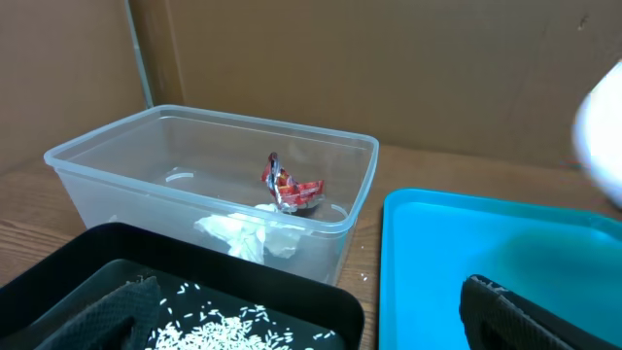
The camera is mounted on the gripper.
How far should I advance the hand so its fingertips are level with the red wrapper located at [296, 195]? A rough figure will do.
I'd say 23 centimetres.
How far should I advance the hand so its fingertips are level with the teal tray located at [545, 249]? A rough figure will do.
I'd say 22 centimetres.
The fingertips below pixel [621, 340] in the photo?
No.
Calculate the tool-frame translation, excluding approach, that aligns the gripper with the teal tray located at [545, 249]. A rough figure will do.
To line the gripper up with the teal tray located at [545, 249] in its own frame, it should move 27 centimetres right and 17 centimetres down.
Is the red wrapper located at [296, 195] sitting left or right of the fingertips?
Left, I think.
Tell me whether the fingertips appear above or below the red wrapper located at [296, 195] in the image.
The fingertips appear below the red wrapper located at [296, 195] in the image.
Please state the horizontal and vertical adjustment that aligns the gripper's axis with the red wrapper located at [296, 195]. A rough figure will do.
To center the red wrapper located at [296, 195] on the tool axis, the gripper moves 2 centimetres left and 10 centimetres down.
